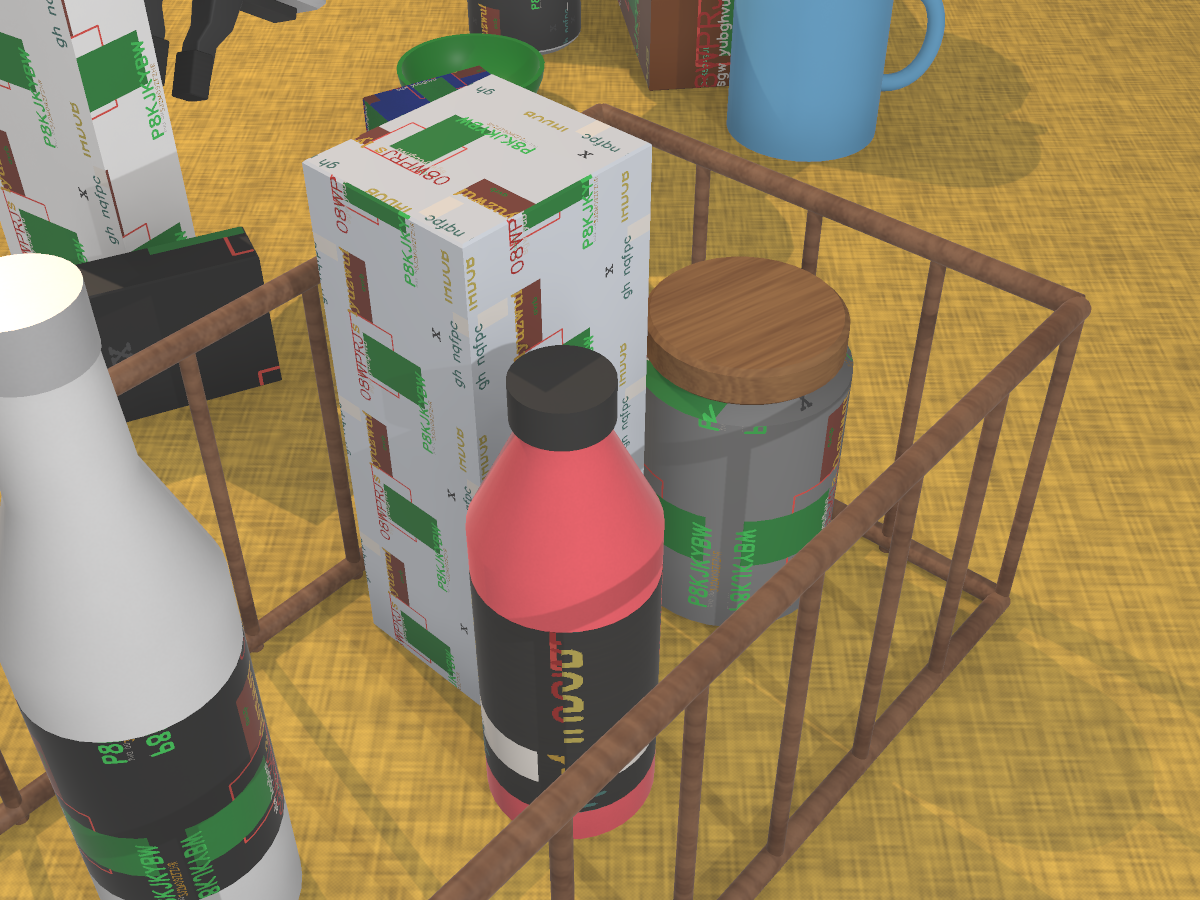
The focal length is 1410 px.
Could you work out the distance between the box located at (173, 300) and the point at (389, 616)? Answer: Around 182 millimeters
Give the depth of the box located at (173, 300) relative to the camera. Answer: Around 603 millimeters
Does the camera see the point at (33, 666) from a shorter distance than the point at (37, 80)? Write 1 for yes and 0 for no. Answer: 1
